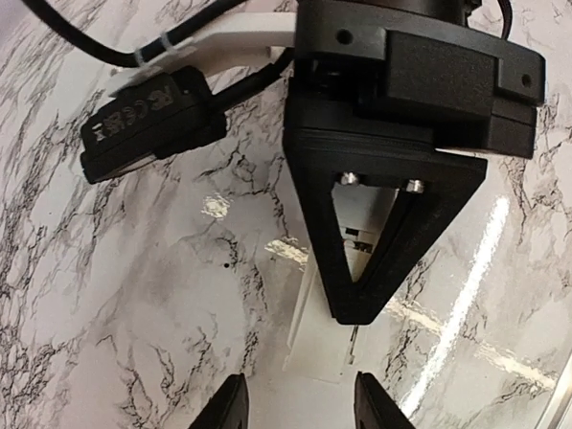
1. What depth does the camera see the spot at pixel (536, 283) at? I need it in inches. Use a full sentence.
The spot at pixel (536, 283) lies at roughly 5.6 inches from the camera.
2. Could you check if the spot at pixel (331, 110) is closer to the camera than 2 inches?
no
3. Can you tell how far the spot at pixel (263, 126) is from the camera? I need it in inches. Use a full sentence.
From the look of it, the spot at pixel (263, 126) is 7.5 inches from the camera.
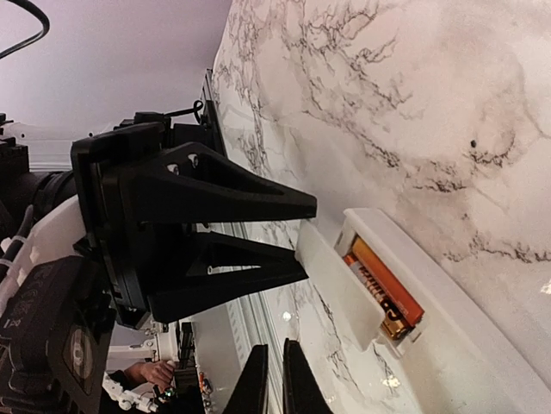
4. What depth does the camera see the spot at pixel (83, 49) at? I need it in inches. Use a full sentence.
The spot at pixel (83, 49) lies at roughly 17.8 inches from the camera.
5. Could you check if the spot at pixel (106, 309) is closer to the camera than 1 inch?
no
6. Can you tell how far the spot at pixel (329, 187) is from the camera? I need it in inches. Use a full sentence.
From the look of it, the spot at pixel (329, 187) is 6.8 inches from the camera.
